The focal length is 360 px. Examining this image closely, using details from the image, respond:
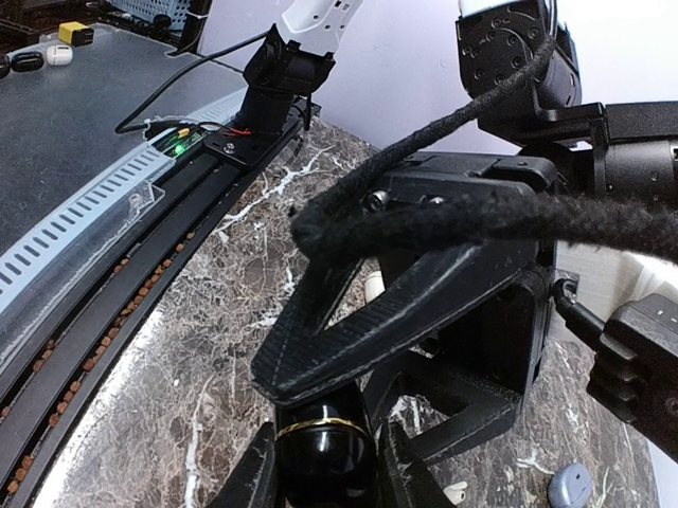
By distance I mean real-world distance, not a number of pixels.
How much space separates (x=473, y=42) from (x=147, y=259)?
0.890 ft

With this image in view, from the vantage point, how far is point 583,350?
458 millimetres

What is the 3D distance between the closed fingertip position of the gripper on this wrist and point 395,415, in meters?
0.191

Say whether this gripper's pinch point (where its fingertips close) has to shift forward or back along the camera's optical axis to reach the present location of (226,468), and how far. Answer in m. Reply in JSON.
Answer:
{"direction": "forward", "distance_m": 0.093}

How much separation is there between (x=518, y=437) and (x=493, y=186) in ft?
1.049

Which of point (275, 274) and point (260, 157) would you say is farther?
point (260, 157)

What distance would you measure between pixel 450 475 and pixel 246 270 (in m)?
0.239

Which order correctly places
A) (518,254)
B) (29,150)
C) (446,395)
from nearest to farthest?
(518,254) → (446,395) → (29,150)

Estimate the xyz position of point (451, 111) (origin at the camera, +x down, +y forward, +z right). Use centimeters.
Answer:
(-25.6, 59.0, 22.0)

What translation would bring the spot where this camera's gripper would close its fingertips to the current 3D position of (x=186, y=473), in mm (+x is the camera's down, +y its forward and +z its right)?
(75, 81, -83)

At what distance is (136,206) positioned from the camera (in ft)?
0.943

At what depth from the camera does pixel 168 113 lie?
41.3cm

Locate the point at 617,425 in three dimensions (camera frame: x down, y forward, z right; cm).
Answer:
(24.7, 36.8, 41.6)

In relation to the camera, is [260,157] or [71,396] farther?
[260,157]

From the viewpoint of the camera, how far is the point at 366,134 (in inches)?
25.78

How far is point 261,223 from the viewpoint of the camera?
0.350m

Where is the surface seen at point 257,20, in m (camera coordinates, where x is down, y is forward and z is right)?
(-0.424, 0.554, -0.128)

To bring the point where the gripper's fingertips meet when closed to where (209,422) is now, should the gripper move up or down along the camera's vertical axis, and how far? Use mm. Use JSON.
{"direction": "down", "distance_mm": 53}

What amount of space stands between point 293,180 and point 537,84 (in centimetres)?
32.2

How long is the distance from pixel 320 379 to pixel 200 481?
0.162m

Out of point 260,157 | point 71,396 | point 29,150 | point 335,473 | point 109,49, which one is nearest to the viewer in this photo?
point 335,473

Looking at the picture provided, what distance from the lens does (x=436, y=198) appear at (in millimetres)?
99

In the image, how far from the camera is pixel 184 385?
8.35 inches

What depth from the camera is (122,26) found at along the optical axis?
57.9 cm

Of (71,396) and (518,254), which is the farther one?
(71,396)

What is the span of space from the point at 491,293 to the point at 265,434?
6.7cm

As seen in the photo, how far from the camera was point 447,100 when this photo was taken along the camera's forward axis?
0.581 metres
